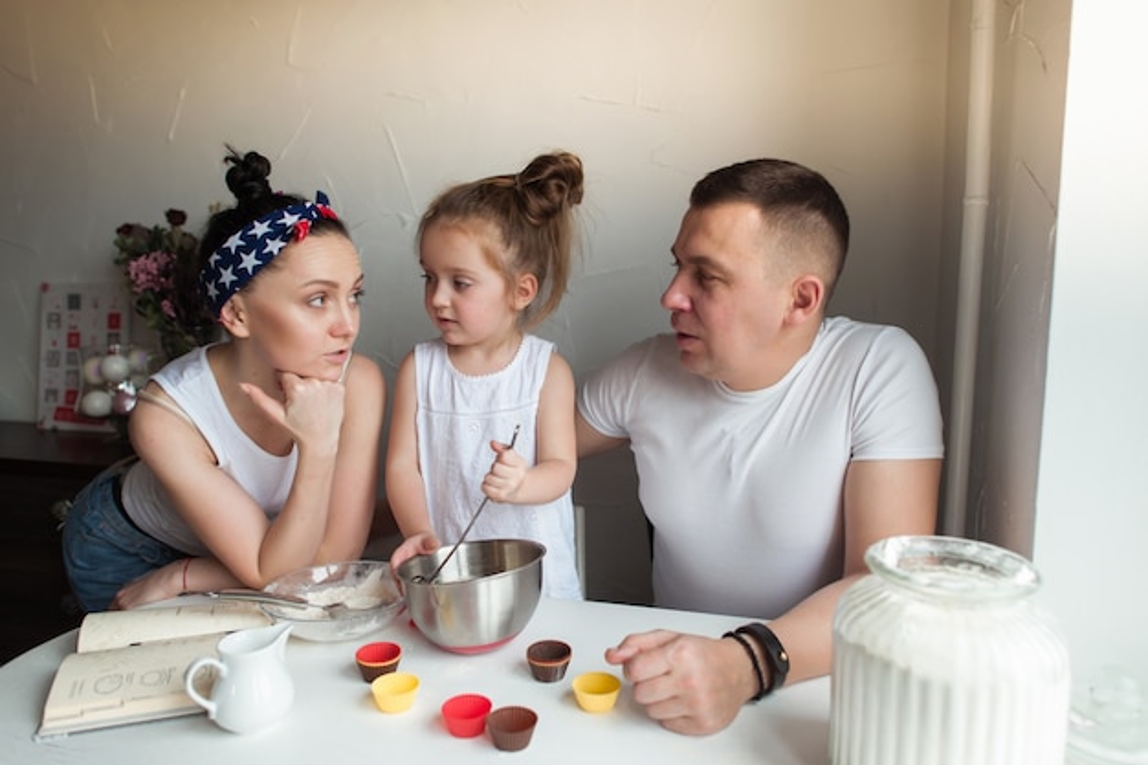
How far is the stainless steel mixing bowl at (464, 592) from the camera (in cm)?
103.1
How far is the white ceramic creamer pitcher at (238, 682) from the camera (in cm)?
90.0
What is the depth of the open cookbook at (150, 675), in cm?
102.1
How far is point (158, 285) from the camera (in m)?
2.17
